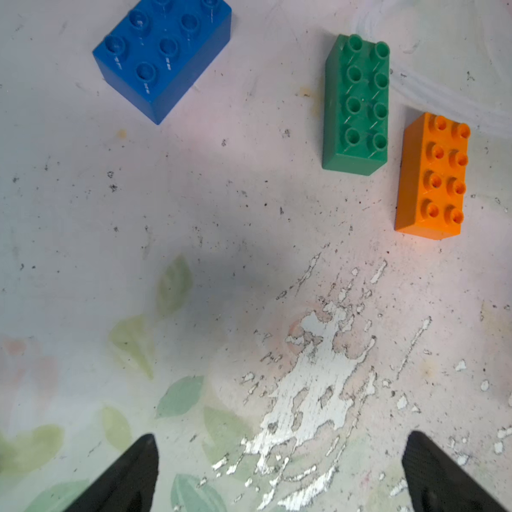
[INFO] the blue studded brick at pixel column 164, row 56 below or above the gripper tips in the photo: Above.
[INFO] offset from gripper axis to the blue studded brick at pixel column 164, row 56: Left 5.4 cm / up 11.2 cm.
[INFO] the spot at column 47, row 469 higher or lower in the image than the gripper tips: Lower.
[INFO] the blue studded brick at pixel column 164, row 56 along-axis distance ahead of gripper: 10.0 cm.
